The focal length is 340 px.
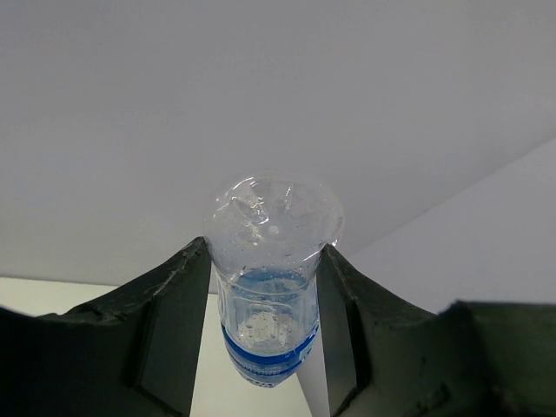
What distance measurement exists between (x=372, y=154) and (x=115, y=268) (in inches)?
15.79

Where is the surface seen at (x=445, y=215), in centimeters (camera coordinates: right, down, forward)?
(37.9, 0.8, 77.0)

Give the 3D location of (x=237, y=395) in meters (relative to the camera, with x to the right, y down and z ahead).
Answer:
(-0.071, 0.324, 0.597)

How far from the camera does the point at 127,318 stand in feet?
0.219

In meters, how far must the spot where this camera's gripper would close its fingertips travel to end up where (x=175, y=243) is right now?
0.365

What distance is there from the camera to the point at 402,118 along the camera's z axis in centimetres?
45.8

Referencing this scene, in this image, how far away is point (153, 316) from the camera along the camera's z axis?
80 mm

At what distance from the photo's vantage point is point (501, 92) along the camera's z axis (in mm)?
506

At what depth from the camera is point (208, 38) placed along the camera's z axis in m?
0.265

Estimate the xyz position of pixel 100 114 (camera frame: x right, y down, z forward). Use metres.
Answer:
(-0.147, -0.081, 0.281)

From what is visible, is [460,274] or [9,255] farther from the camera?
[460,274]

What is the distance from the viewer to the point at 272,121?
0.366 metres

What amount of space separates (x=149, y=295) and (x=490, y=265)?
78.5 cm

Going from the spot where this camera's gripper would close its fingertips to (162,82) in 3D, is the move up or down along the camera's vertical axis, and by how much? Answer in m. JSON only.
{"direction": "up", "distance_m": 0.123}

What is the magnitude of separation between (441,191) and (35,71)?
0.731 meters

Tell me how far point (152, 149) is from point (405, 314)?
1.024ft

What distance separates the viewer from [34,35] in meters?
0.218

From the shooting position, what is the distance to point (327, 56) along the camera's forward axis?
0.325 m

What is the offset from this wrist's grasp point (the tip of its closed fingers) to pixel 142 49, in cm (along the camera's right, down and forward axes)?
(-9.5, -13.8, 10.2)

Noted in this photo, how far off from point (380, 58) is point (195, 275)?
1.081 ft

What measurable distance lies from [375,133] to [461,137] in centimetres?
21.0

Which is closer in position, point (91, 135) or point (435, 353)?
point (435, 353)

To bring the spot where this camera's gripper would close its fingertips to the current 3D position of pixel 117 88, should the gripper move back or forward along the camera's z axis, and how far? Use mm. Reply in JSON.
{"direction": "forward", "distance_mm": 119}

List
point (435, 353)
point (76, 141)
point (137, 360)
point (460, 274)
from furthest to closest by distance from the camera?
point (460, 274) > point (76, 141) > point (137, 360) > point (435, 353)

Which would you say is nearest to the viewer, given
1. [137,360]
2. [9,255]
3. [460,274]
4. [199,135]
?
[137,360]

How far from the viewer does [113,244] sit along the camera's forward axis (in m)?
0.428

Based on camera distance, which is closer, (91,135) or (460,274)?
(91,135)
